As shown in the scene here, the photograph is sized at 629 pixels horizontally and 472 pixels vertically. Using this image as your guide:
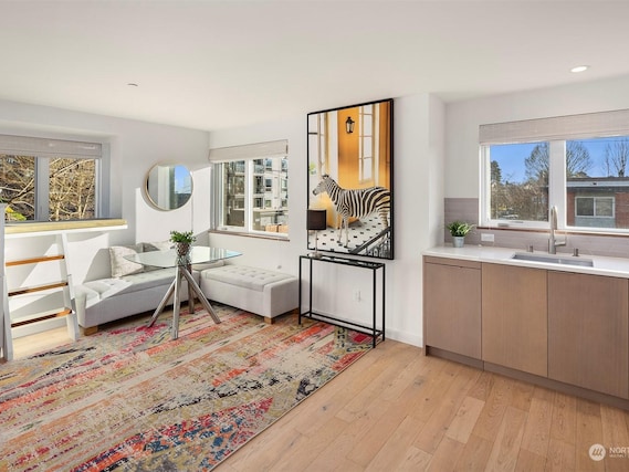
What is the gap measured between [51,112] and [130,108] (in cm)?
79

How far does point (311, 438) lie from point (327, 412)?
0.27 m

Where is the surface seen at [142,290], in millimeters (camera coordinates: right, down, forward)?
(-1924, 604, 3981)

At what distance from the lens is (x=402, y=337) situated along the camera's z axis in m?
3.45

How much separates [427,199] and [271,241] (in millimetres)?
2150

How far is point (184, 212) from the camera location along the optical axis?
5070 mm

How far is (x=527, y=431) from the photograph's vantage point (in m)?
2.15

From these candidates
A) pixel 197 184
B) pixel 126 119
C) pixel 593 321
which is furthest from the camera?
pixel 197 184

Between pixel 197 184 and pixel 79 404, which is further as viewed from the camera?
pixel 197 184

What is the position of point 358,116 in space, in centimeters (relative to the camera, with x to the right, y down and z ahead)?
(44, -120, 356)

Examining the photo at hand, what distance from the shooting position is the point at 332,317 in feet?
12.8

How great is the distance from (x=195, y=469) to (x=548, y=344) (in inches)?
97.0

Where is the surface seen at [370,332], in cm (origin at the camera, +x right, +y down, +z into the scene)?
(57, 98, 361)

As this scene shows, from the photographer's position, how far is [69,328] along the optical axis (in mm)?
3557

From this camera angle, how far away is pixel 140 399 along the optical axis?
2.49m

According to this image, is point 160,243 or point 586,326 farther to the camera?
point 160,243

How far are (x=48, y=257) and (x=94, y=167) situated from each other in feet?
4.29

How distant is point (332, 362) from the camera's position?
303cm

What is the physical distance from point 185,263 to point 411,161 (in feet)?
8.06

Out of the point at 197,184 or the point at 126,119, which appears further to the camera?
the point at 197,184

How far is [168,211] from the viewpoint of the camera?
4.90m

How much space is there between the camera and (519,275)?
105 inches

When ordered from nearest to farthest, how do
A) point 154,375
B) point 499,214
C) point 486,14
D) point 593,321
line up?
1. point 486,14
2. point 593,321
3. point 154,375
4. point 499,214
